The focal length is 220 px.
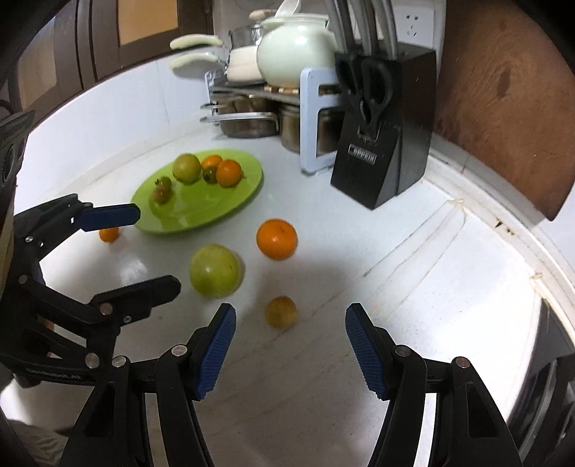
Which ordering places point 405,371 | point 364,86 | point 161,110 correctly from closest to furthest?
point 405,371 < point 364,86 < point 161,110

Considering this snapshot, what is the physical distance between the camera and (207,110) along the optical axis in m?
0.51

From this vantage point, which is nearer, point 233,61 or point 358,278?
point 358,278

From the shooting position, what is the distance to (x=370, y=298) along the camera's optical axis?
199mm

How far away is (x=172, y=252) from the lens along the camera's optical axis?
23.9 centimetres

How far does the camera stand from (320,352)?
0.548 ft

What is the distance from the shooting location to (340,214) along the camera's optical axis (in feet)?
0.91

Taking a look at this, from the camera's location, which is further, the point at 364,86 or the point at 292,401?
the point at 364,86

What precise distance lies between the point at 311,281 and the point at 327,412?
0.404 feet

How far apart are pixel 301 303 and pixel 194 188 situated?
0.812 feet

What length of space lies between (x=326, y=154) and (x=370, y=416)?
1.117 ft

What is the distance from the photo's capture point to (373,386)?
0.07m

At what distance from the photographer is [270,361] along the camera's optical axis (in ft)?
0.53

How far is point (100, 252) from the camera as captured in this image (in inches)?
9.43

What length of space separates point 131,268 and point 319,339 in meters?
0.23

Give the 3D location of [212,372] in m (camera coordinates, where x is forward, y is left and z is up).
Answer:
(0.074, 0.031, -0.050)

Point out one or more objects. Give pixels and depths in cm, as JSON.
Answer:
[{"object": "small yellow-brown fruit", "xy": [281, 310], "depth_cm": 17.0}, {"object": "black knife block", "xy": [381, 143], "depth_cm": 22.4}, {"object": "green plate", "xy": [233, 194], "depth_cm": 28.6}, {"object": "green apple", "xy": [215, 271], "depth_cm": 17.6}, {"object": "tiny orange", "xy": [107, 233], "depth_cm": 23.9}]

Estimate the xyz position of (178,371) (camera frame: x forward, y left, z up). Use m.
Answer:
(0.061, 0.039, -0.043)
